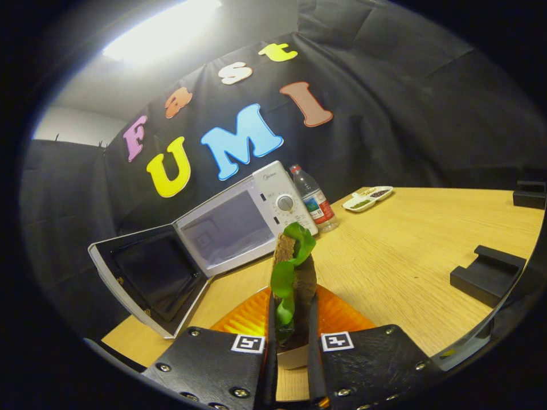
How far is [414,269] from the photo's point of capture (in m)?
0.164

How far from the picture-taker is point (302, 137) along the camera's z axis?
74.6 centimetres

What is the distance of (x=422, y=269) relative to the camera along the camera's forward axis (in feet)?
0.506

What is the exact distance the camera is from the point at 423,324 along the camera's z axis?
0.282ft

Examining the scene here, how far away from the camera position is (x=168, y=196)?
2.864 ft

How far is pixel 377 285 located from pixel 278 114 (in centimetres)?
81.6

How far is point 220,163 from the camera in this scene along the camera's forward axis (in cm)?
81.2

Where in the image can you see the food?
(293, 273)

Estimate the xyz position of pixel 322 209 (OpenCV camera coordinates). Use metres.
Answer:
(0.125, 0.012, 0.465)

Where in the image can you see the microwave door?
(154, 279)

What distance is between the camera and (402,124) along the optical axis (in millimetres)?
579

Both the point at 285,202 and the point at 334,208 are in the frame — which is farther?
the point at 334,208

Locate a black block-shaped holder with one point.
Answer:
[487, 273]

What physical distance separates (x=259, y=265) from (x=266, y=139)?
58.1 cm

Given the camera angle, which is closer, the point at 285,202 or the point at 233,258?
the point at 285,202

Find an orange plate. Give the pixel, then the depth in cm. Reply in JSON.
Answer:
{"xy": [339, 319], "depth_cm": 8.2}

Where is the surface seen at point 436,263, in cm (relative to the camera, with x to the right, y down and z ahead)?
(18.8, 7.7, 14.4)

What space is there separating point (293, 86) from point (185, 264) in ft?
3.112

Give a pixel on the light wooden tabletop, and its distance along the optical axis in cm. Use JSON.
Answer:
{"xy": [407, 256], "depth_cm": 19.5}

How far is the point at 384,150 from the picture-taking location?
2.229ft

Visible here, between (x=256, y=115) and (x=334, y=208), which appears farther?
(x=256, y=115)

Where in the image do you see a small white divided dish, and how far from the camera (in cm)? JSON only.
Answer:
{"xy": [367, 199], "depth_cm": 50.8}

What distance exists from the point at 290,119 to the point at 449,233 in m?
0.765
